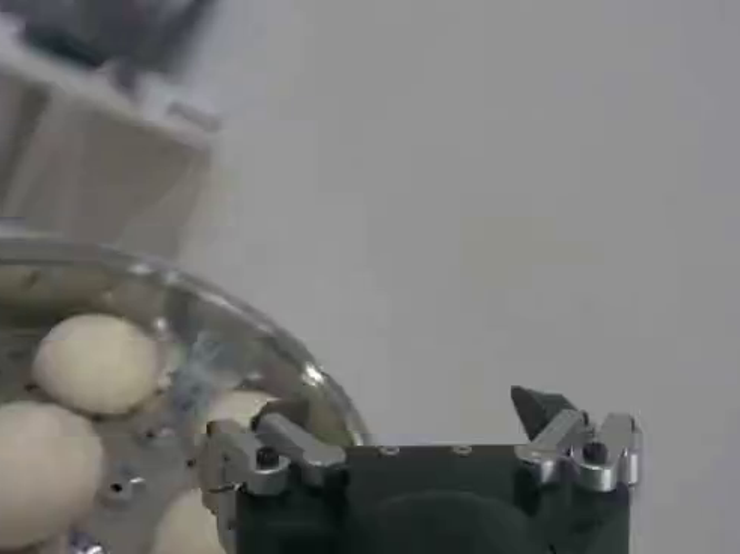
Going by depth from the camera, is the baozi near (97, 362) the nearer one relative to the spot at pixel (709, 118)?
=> yes
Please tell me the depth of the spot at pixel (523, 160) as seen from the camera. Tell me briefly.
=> The depth of the spot at pixel (523, 160) is 0.545 m.
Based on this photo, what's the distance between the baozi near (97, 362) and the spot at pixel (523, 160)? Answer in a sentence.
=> A straight line from the baozi near (97, 362) to the spot at pixel (523, 160) would be 0.448 m long.
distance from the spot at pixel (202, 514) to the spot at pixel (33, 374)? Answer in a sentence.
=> The actual distance between the spot at pixel (202, 514) and the spot at pixel (33, 374) is close to 0.147 m.
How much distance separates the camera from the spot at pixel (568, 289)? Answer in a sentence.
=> The estimated depth of the spot at pixel (568, 289) from the camera is 0.485 m.
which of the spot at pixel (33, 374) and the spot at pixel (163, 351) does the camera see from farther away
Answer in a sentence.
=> Of the spot at pixel (33, 374) and the spot at pixel (163, 351), the one sitting further away is the spot at pixel (163, 351).
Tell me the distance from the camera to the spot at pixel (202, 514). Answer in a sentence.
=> The spot at pixel (202, 514) has a depth from the camera of 0.315 m.
